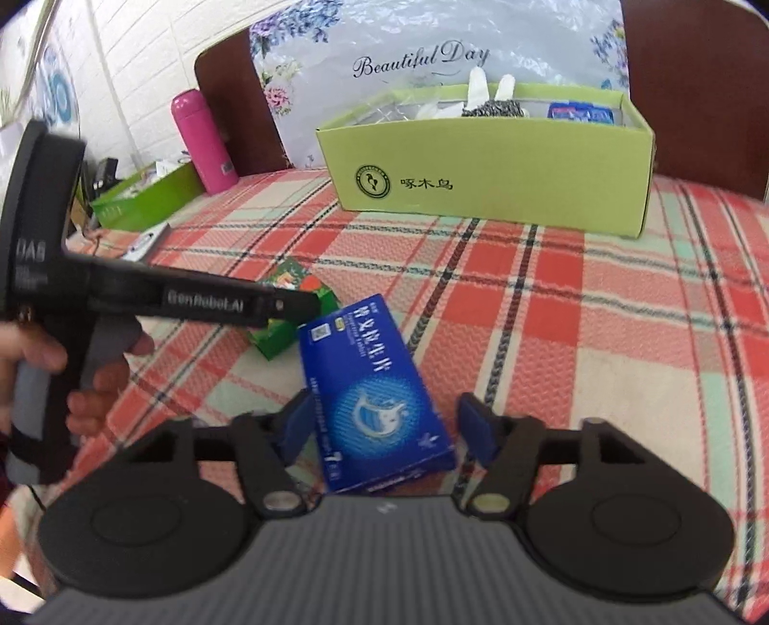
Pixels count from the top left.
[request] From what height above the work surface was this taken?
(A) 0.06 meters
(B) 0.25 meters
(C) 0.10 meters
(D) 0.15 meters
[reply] D
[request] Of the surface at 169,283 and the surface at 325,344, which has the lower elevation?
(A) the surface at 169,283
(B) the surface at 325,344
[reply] B
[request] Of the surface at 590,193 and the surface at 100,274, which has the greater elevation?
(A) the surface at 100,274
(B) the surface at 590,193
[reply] A
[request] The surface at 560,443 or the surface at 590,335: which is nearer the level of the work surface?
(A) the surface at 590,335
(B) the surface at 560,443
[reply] A
